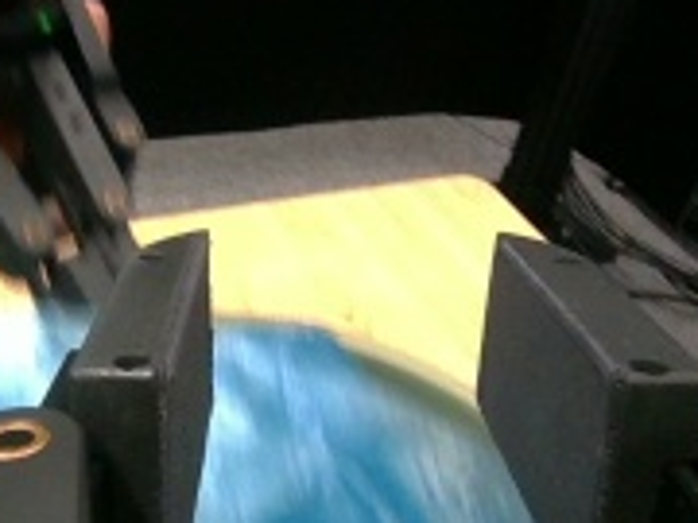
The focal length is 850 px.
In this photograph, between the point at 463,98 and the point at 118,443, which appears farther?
the point at 463,98

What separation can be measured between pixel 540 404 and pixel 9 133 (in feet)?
0.551

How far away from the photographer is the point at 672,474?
76mm

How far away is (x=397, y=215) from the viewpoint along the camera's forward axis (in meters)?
0.701

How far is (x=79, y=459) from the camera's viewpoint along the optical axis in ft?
0.208

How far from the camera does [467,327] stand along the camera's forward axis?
1.985 ft

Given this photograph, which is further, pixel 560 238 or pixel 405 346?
pixel 560 238

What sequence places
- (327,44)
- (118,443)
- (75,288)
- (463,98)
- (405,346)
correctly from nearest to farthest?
(118,443)
(75,288)
(405,346)
(327,44)
(463,98)

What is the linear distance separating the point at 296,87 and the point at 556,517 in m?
1.595

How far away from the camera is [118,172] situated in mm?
204

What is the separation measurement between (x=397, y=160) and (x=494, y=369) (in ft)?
5.269

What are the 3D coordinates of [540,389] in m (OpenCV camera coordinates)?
(0.020, 0.014, 0.091)

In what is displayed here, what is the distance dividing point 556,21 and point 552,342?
62.07 inches

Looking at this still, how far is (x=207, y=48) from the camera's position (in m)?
1.501

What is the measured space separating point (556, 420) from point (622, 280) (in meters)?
1.680

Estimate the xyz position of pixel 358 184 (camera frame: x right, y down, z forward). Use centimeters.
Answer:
(1.5, -14.7, 161.5)

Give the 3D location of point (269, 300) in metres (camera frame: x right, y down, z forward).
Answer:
(-0.057, 0.027, 0.590)

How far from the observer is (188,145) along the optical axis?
161.1 cm

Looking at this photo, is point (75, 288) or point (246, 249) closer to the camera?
point (75, 288)

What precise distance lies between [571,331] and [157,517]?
4.3 cm

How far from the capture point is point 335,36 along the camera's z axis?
1605 millimetres

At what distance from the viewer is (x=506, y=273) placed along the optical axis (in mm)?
104

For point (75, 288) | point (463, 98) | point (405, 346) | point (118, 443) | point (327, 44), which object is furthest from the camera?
point (463, 98)
